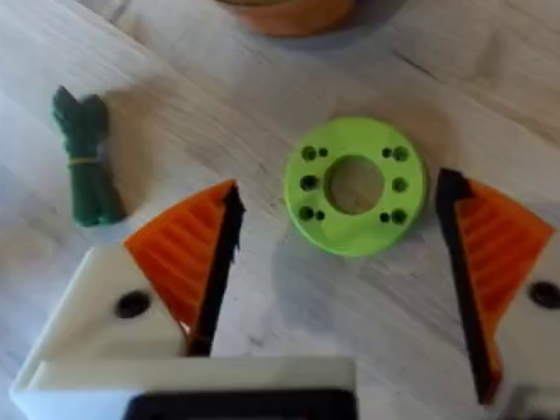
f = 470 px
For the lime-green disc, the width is 9.0 cm.
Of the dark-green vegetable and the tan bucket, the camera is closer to the tan bucket.
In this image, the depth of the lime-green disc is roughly 31.8 cm.
